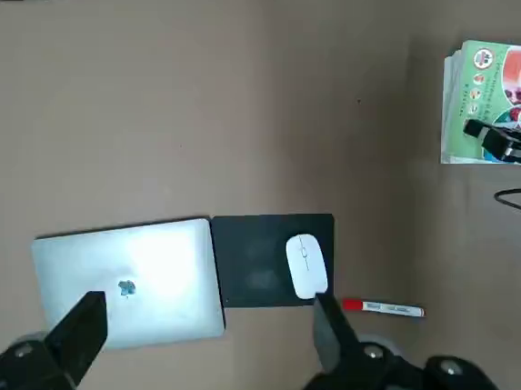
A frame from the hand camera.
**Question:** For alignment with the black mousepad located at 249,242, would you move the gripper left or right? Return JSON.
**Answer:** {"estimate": "right"}

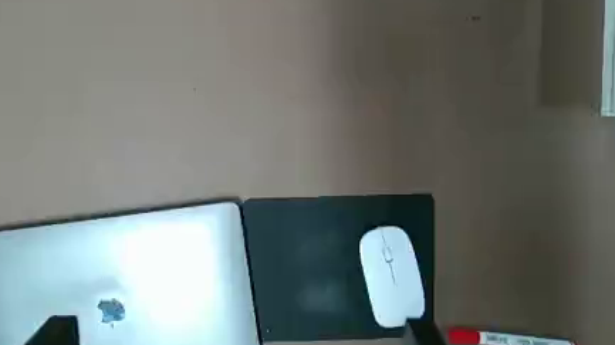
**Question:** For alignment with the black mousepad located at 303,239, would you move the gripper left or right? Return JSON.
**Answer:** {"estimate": "right"}

